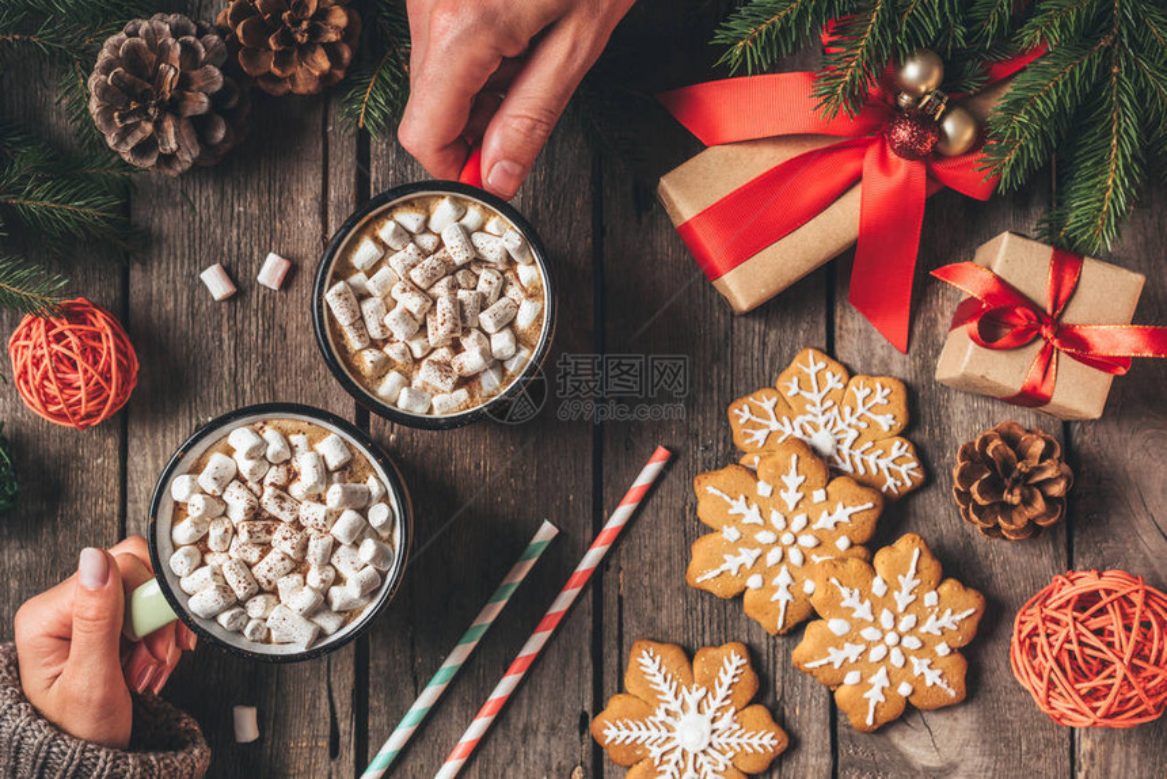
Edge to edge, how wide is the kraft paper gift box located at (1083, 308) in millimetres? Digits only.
71

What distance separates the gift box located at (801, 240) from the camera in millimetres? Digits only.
418

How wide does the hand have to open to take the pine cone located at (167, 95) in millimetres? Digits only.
57

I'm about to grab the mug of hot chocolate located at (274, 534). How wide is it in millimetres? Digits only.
85

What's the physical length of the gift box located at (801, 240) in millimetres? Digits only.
129

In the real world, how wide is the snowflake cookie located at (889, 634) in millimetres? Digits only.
67

